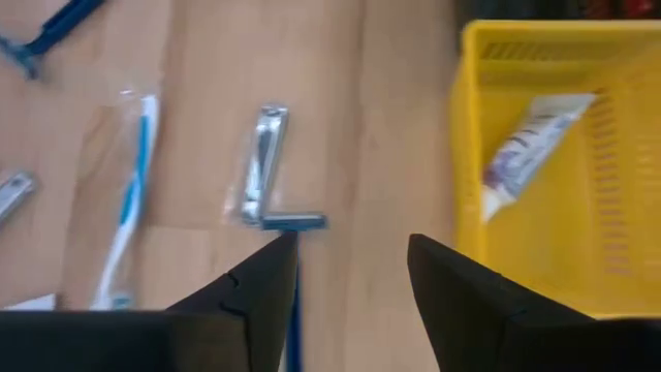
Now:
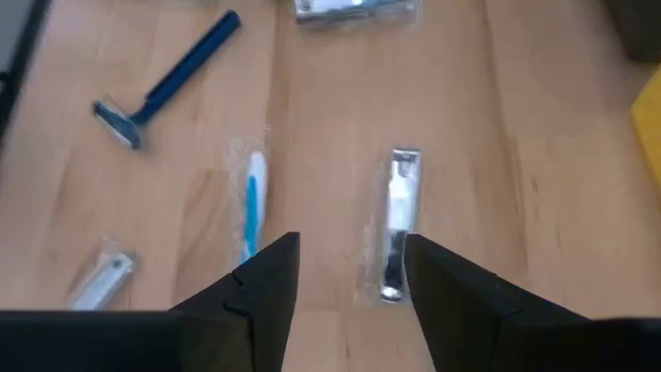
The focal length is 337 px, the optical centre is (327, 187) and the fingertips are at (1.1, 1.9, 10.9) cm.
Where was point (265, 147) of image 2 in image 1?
[158, 92]
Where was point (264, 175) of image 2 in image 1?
[156, 116]
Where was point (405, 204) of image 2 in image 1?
[269, 150]
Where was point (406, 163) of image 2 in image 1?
[273, 117]
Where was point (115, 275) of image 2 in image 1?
[15, 192]
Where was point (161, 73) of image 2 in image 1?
[62, 3]
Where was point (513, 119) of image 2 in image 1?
[367, 91]
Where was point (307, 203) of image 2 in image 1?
[191, 144]
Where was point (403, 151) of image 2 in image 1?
[273, 107]
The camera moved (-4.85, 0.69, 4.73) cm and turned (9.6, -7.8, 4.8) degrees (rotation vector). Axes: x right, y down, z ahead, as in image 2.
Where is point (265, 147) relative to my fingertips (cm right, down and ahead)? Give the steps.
In image 1: (158, 92)
Lens distortion: small
Without the rotation = (158, 92) rotated by (-9.6, 7.8, -4.8) degrees = (211, 166)
Shift in x = 211 − 265 = -54 px
Pixels from centre = 211 − 327 = -116 px
Depth = (focal length × move right − pixels from centre × move ahead) ÷ shift = (337 × (-4.85) − (-116) × 4.73) ÷ (-54) = (-1634.45 − (-548.68)) ÷ (-54) = -1085.77 ÷ (-54) = 20.1 cm
Right of the camera = (x − centre x) × depth ÷ focal length = (265 − 327) × 20.1 ÷ 337 = -3.7 cm
Down from the camera = (y − centre y) × depth ÷ focal length = (147 − 187) × 20.1 ÷ 337 = -2.4 cm
From the fingertips = (right, down, depth) − fingertips = (-3.7, -2.4, 20.1) − (1.1, 1.9, 10.9) = (-4.8, -4.3, 9.2) cm
If I closed now, would that point be between the fingertips? no
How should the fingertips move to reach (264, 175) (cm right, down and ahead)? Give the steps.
In image 1: (156, 116)
Lens distortion: small
Without the rotation = (156, 116) rotated by (-9.6, 7.8, -4.8) degrees = (210, 187)
Shift in x = 210 − 264 = -54 px
Pixels from centre = 210 − 327 = -117 px
Depth = (focal length × move right − pixels from centre × move ahead) ÷ shift = (337 × (-4.85) − (-117) × 4.73) ÷ (-54) = (-1634.45 − (-553.41)) ÷ (-54) = -1081.04 ÷ (-54) = 20.0 cm
Right of the camera = (x − centre x) × depth ÷ focal length = (264 − 327) × 20.0 ÷ 337 = -3.7 cm
Down from the camera = (y − centre y) × depth ÷ focal length = (175 − 187) × 20.0 ÷ 337 = -0.7 cm
From the fingertips = (right, down, depth) − fingertips = (-3.7, -0.7, 20.0) − (1.1, 1.9, 10.9) = (-4.8, -2.6, 9.1) cm
If I closed now, would that point be between the fingertips? no
